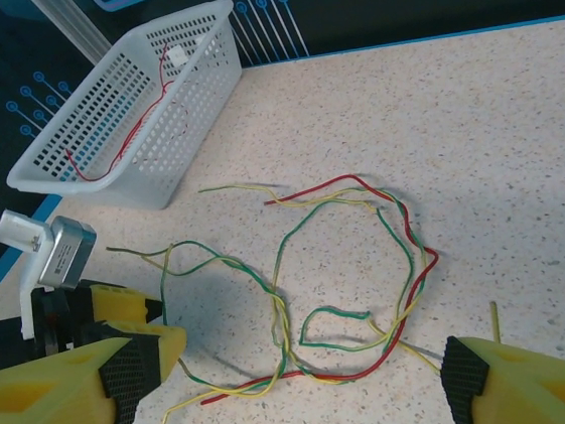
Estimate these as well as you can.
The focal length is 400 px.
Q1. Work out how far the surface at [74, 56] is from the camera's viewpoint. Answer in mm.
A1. 750 mm

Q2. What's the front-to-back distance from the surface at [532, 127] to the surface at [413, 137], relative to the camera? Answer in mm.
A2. 56 mm

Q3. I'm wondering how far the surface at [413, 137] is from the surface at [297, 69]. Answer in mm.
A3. 242 mm

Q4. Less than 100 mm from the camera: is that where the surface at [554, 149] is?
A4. No

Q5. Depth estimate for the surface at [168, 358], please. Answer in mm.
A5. 276 mm

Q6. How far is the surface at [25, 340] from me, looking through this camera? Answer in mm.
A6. 255 mm

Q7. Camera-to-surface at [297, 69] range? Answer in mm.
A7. 572 mm

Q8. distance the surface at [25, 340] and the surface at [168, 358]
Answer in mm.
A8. 92 mm

